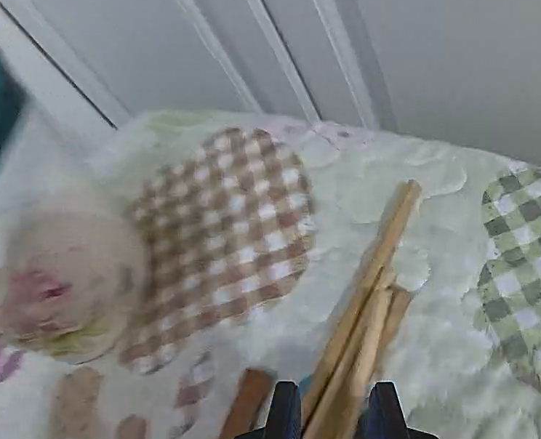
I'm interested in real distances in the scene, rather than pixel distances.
(1) Can you estimate how far point (191, 357) is from point (406, 72)?
Solution: Approximately 35.6 cm.
(2) Checking: how far is point (406, 72) from my camera right now?
Solution: Approximately 42.4 cm.
(3) How far does the camera sit from point (148, 411)?
Solution: Approximately 19.0 cm.
(4) What's the distance from my viewpoint to point (106, 364)?
Solution: Approximately 21.6 cm.
(5) Can you estimate how far point (148, 411) is from point (106, 364)?
Solution: Approximately 4.2 cm.
(6) Looking at this photo, what's the depth of point (454, 271)?
Solution: Approximately 16.4 cm.
(7) How far back from the lens is point (191, 357)?
Solution: Approximately 19.5 cm.
(8) Point (1, 240) is how far from point (307, 393)?
Solution: Approximately 13.2 cm.
